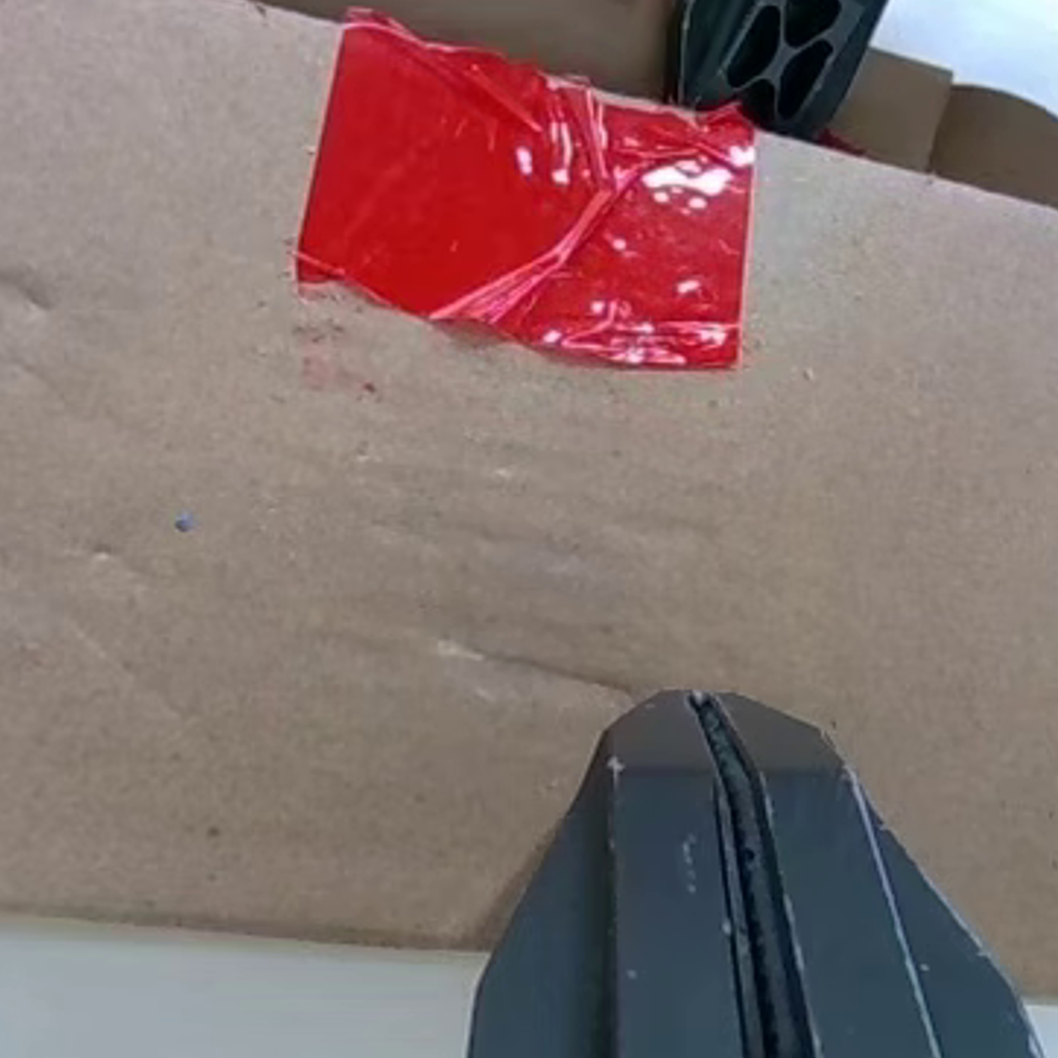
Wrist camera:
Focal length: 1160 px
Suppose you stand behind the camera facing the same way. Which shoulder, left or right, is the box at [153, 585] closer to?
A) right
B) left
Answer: B
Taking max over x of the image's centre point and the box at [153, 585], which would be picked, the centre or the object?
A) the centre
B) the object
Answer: A
